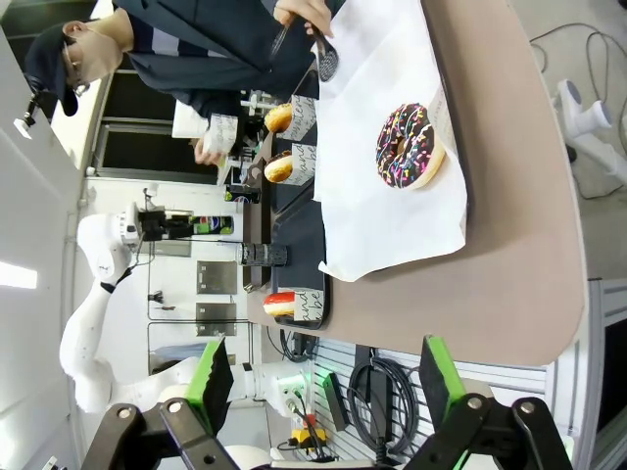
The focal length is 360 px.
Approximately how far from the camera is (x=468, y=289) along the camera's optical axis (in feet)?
0.982

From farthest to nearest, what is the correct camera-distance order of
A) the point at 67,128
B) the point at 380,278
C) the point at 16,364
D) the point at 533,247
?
the point at 67,128
the point at 16,364
the point at 380,278
the point at 533,247

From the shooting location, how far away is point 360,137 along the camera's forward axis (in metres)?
0.446

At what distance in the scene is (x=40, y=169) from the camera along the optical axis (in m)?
2.606

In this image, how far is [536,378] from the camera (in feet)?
1.097

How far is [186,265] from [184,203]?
0.739 meters

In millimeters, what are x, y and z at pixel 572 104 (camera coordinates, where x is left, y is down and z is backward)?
(-286, -154, -289)

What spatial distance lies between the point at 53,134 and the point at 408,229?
3680 mm

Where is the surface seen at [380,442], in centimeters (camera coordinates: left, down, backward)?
(-14.7, 39.9, -64.4)

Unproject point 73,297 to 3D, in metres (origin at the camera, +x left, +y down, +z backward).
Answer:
(2.648, 0.577, -3.418)

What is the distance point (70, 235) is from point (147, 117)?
170.7 cm

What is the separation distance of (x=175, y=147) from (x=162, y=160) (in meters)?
0.230

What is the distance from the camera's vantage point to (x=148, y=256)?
3728 millimetres

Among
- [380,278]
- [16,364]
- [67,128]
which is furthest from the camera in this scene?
[67,128]

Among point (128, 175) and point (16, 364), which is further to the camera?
point (128, 175)

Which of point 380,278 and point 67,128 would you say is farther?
point 67,128

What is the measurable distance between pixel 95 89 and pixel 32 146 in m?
1.319

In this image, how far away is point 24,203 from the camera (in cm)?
238.0

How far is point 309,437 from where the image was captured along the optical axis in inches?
35.35

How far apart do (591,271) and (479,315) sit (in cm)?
92.6

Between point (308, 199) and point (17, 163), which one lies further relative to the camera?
point (17, 163)

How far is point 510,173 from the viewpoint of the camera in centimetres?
25.3

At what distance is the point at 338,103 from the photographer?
1.632 ft
